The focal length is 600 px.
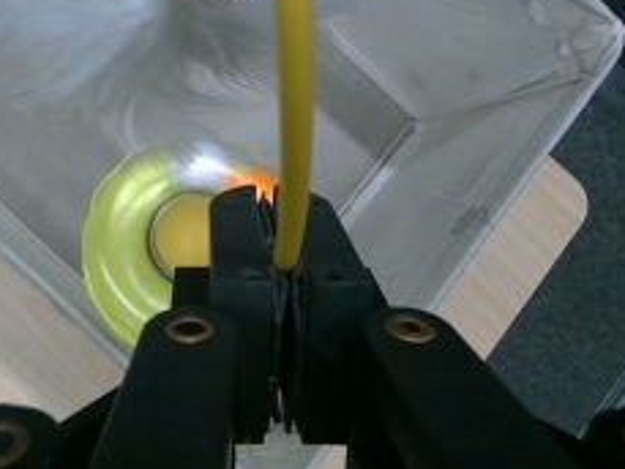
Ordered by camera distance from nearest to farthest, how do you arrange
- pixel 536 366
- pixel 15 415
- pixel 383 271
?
1. pixel 15 415
2. pixel 383 271
3. pixel 536 366

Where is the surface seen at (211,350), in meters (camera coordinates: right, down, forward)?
(-0.012, 0.014, 0.071)

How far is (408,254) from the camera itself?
330 millimetres

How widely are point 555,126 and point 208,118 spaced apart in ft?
0.782

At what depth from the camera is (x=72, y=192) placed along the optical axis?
0.407m

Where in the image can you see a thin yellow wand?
(296, 64)

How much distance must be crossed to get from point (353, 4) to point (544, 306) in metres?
0.969

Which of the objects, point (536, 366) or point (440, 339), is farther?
point (536, 366)

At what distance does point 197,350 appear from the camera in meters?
0.070

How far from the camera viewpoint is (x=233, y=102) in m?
0.446

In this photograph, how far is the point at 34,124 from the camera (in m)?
0.401

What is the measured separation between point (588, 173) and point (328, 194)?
0.997 meters

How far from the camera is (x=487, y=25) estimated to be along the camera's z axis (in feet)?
1.198

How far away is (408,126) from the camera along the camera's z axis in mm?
485

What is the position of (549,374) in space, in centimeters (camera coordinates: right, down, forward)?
(44.9, 26.9, 125.5)

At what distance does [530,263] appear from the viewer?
1.692ft

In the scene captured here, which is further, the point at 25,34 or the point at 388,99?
the point at 388,99
